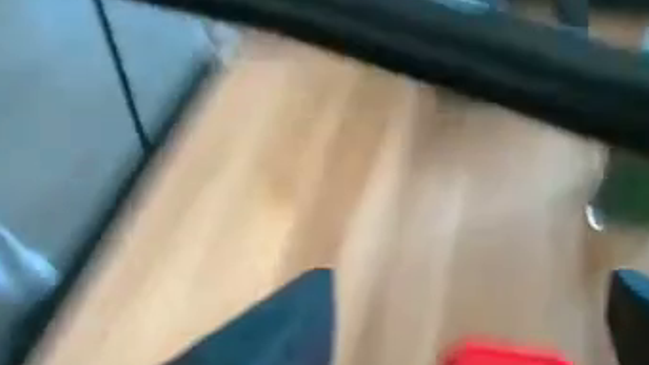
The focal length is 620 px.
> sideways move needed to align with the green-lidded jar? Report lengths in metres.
0.110 m right
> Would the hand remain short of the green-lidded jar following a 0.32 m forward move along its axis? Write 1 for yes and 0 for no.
0
